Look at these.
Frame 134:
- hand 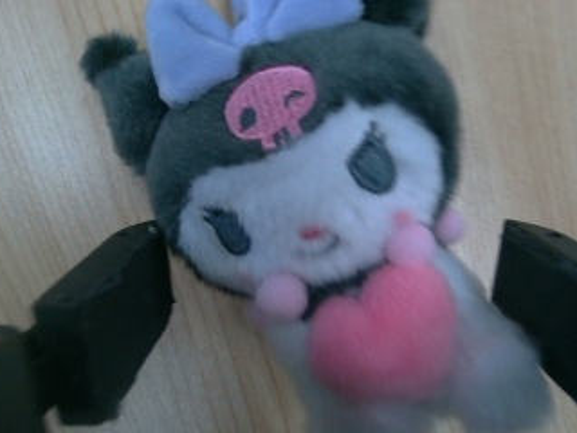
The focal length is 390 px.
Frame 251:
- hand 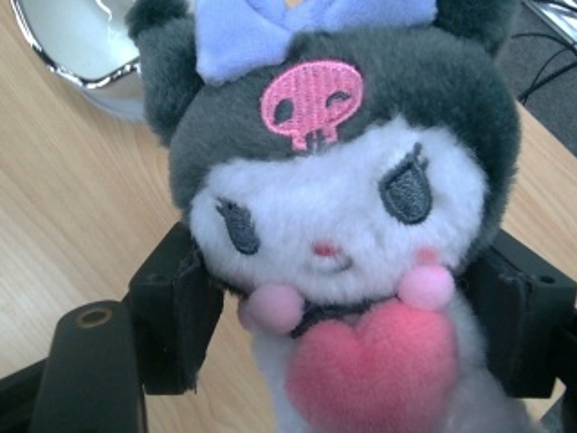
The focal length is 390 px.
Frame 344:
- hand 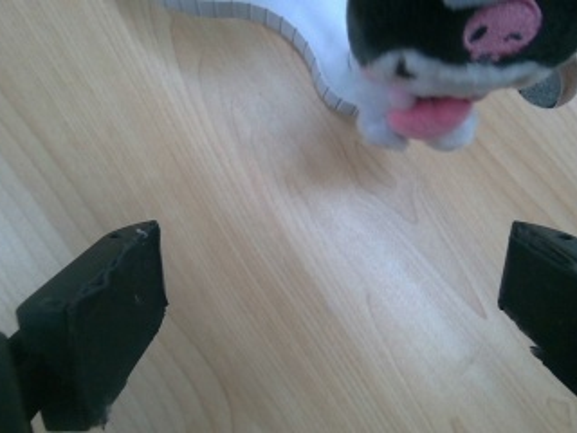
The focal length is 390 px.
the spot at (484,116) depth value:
0.24m.
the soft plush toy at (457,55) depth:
0.11m.
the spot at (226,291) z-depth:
0.23m.
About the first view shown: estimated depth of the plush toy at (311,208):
0.07m.
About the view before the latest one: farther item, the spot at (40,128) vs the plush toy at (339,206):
The spot at (40,128).
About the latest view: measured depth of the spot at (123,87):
0.23m.
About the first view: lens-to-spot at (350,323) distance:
0.07m.
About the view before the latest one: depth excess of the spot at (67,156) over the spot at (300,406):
0.27m.
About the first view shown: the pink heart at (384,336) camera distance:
0.06m.
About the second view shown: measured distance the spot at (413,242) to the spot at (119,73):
0.29m.
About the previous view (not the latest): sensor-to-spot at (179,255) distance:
0.08m.
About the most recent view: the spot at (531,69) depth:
0.11m.
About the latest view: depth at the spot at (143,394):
0.22m.
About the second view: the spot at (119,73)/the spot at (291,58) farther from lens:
The spot at (119,73).
